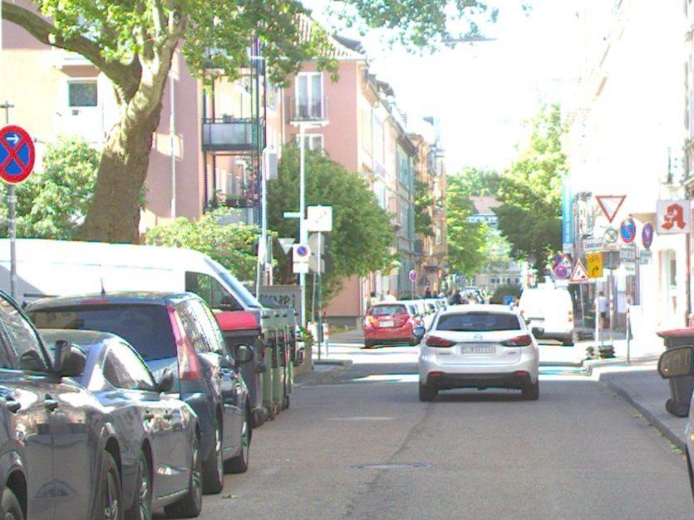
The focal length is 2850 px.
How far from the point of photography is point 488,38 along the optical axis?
64.8 m

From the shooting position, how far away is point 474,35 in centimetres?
6581

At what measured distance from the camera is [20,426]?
11.3m

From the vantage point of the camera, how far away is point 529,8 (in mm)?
66854

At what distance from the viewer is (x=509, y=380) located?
42.1 meters

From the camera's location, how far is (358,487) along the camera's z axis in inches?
898

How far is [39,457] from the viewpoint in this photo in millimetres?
11308

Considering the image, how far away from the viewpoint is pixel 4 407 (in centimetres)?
1151
